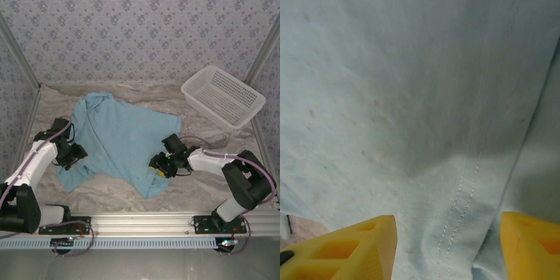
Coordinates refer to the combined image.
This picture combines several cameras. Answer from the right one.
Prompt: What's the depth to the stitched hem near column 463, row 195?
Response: Its depth is about 10.5 cm.

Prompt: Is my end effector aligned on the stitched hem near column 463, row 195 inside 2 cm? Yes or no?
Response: yes

